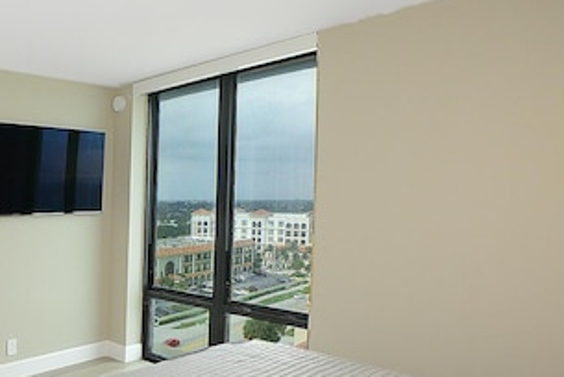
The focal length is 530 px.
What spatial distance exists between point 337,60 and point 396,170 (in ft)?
2.50

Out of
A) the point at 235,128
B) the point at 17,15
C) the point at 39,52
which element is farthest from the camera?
the point at 235,128

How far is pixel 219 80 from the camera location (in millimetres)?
4234

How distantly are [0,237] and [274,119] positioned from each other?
7.50 ft

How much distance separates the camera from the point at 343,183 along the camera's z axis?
10.8ft

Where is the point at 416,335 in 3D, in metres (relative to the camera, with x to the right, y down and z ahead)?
(0.69, 0.79, 2.97)

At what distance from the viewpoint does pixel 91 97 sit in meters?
4.57

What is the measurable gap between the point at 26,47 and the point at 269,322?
2.52 m

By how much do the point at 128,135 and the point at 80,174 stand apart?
0.56 metres

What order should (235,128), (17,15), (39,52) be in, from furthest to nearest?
(235,128), (39,52), (17,15)

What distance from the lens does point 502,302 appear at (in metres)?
2.75

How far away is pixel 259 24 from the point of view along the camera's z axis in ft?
10.7

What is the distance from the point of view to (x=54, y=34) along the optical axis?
3.15m

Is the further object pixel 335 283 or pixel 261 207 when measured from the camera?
pixel 261 207

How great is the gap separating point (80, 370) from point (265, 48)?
2937mm

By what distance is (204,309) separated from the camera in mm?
4245

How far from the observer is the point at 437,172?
2.99 m

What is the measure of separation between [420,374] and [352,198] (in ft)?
3.36

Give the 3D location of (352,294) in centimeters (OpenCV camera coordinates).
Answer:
(38, 63, 321)

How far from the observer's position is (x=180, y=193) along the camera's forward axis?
451cm

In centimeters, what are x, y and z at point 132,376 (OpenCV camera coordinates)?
(-61, 77, 205)

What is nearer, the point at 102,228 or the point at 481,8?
the point at 481,8

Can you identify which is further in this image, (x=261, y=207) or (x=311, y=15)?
(x=261, y=207)
